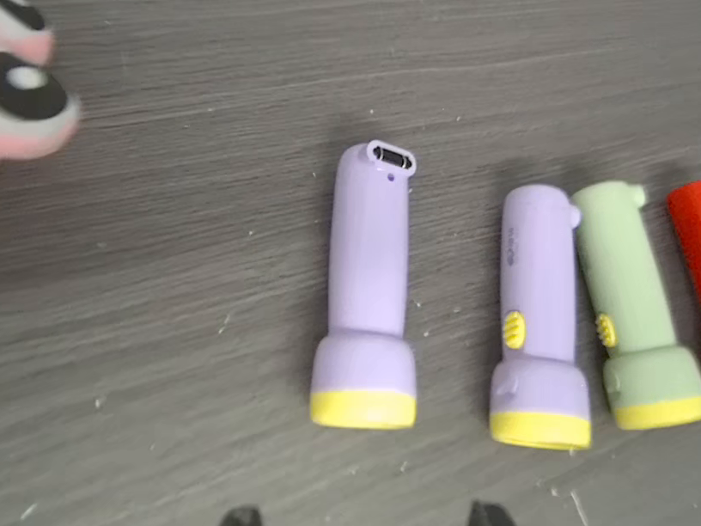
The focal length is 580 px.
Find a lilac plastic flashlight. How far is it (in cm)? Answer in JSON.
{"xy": [366, 361], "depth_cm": 23.3}
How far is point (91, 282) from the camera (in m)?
0.252
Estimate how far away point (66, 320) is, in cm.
24.5
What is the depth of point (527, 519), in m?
0.282
